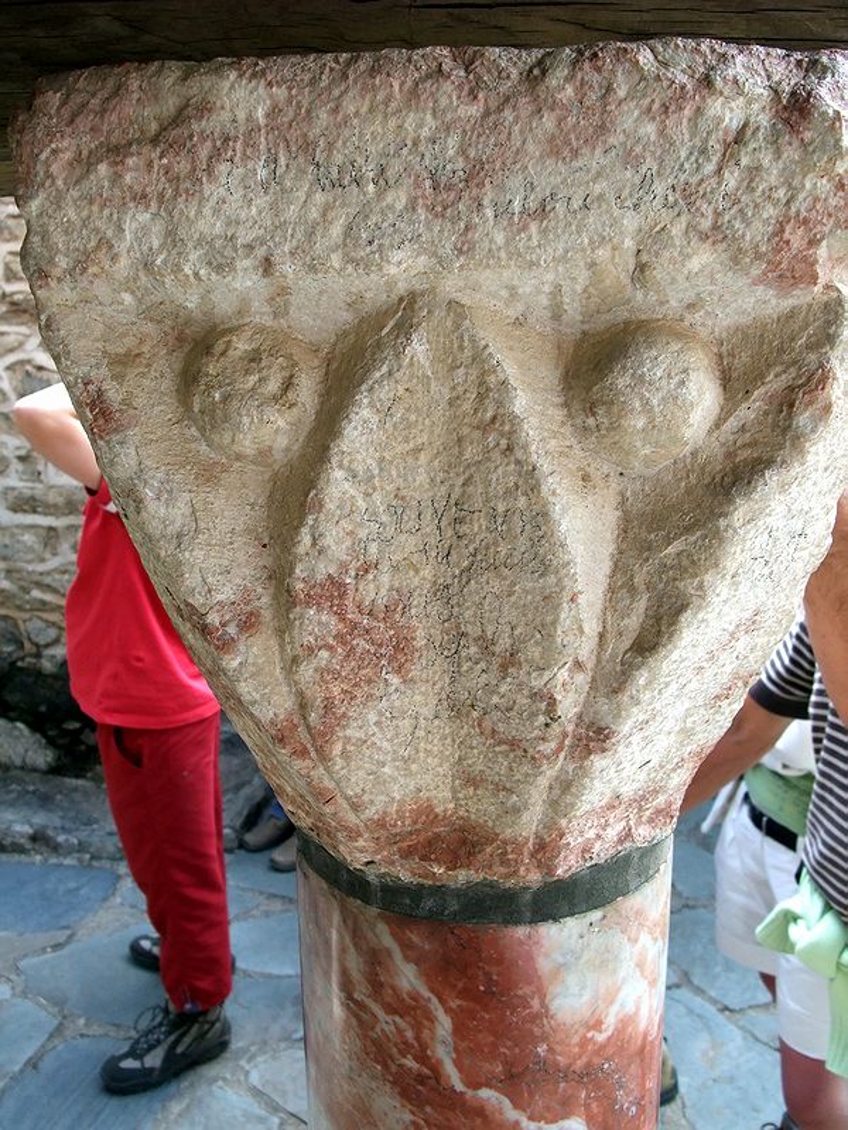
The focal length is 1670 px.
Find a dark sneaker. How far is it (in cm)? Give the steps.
Pixel: (166, 1048)
Opposite edges: (102, 1081), (225, 1017)
Span in the image = √((225 - 102)² + (1081 - 1017)²) = 139 px
Physical span ≈ 27.0 cm
Depth = focal length · physical span / span in the image = 1670 · 27.0 / 139 = 324.4 cm
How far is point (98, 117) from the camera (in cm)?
165.4
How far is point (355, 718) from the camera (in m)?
1.757
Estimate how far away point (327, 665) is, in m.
1.739
